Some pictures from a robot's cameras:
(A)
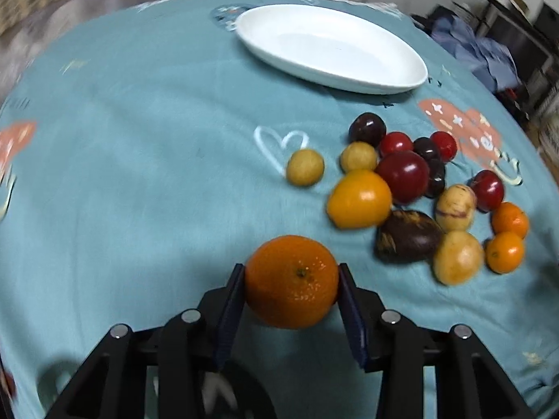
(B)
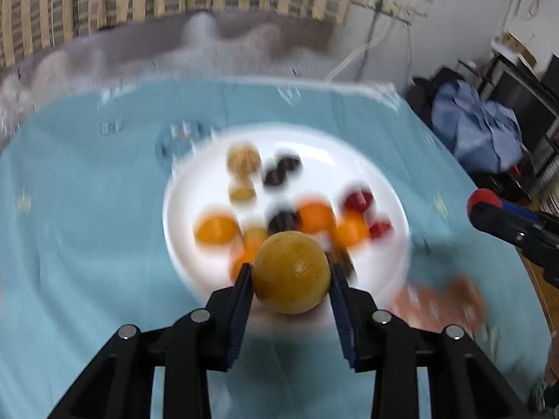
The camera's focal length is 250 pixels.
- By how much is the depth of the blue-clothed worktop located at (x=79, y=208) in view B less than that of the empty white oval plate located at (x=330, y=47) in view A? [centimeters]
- 7.3 cm
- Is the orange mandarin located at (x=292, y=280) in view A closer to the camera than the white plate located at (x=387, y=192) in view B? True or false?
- true
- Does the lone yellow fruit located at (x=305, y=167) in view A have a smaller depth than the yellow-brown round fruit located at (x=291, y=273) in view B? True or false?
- false
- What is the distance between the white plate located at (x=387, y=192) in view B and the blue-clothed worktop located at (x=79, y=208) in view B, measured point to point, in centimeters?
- 37.2 cm
